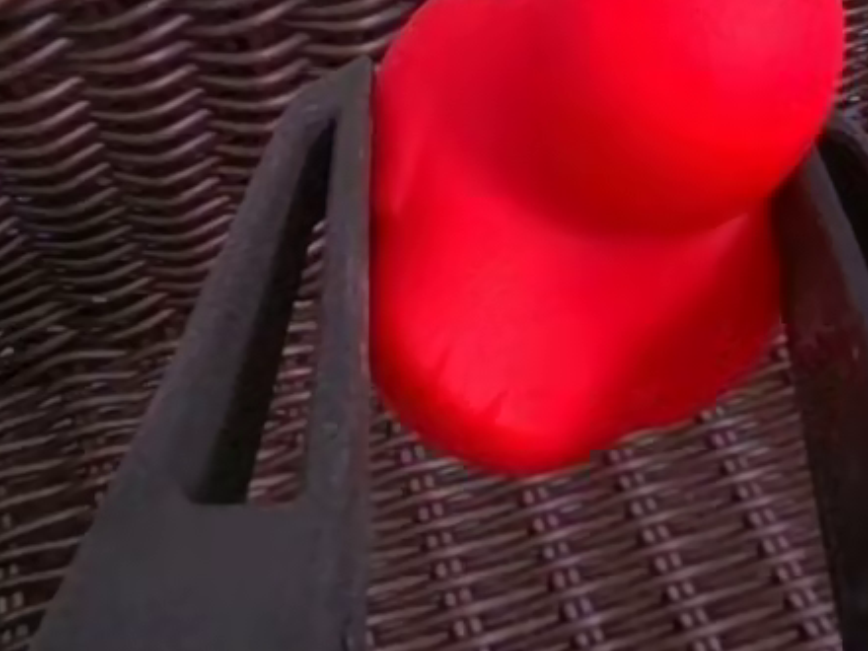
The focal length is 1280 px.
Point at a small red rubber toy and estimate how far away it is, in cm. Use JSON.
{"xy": [608, 83], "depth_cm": 8.8}
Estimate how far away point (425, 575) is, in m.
0.25
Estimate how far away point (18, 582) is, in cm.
24.4
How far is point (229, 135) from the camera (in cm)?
23.8
